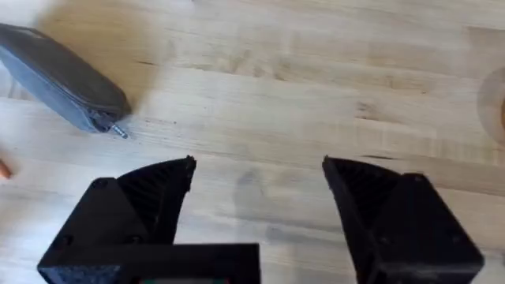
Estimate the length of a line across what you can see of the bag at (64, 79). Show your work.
Physical span ≈ 8.6 cm
Edges: (46, 104), (80, 57)
Span in the image = sqrt((80 - 46)^2 + (104 - 57)^2) = 58 px
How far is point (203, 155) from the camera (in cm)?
45.4
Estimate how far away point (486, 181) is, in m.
0.438
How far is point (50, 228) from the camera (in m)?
0.443
